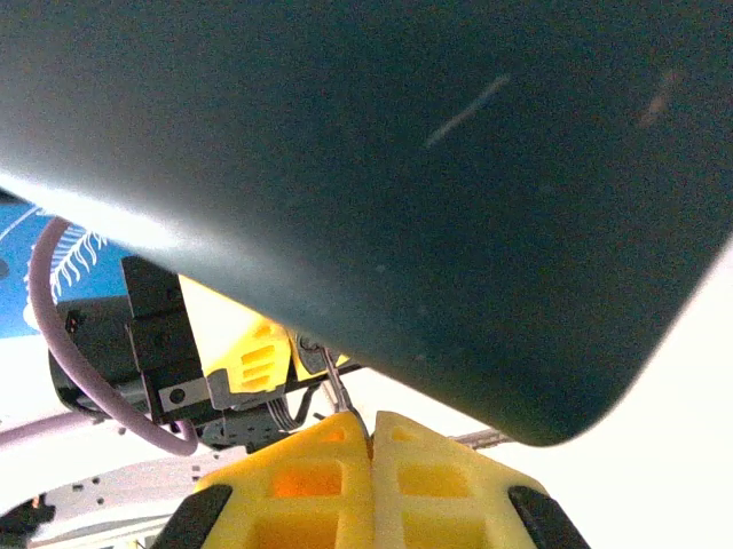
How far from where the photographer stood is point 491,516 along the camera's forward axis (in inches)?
2.28

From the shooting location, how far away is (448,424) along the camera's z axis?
1.035ft

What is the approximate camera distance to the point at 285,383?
0.507ft

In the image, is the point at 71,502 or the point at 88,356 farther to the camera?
the point at 71,502

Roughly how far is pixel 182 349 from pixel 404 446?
124mm

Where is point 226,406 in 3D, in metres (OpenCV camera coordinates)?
(-0.046, 0.045, 0.149)

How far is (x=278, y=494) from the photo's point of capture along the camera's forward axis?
0.225ft

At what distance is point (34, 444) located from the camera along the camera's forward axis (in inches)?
11.85

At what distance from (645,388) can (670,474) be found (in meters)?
0.03

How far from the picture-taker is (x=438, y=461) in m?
0.07

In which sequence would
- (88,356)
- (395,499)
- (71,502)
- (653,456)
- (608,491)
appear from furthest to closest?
(71,502)
(88,356)
(608,491)
(653,456)
(395,499)

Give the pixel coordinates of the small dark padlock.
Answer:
(307, 347)

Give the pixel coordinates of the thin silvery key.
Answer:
(347, 403)

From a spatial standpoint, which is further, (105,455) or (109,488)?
(109,488)

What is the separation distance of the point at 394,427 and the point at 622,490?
5.47 inches

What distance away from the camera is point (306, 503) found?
0.06 m

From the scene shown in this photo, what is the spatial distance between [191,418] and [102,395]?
34 millimetres

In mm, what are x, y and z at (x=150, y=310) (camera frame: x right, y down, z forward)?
(-80, 14, 169)

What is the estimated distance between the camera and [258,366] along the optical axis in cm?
13.1
